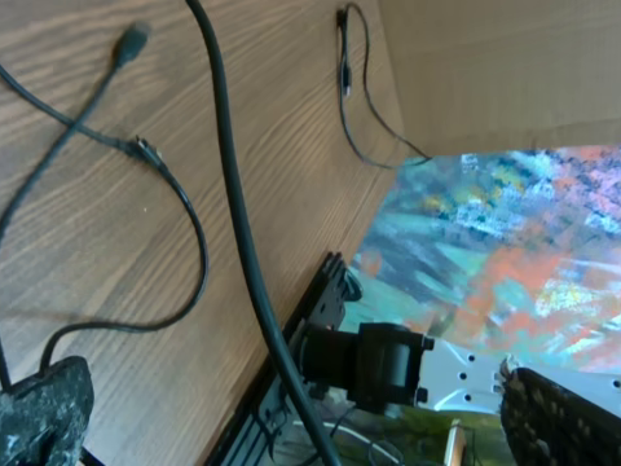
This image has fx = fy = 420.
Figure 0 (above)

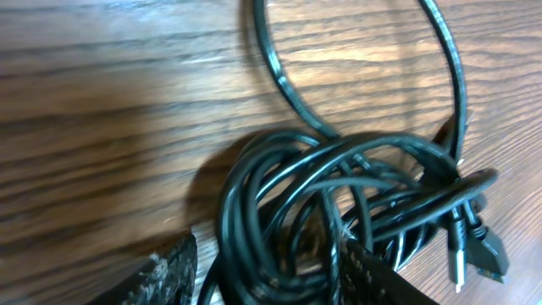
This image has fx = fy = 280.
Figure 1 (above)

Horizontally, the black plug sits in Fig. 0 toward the left.
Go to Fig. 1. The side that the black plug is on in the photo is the right.
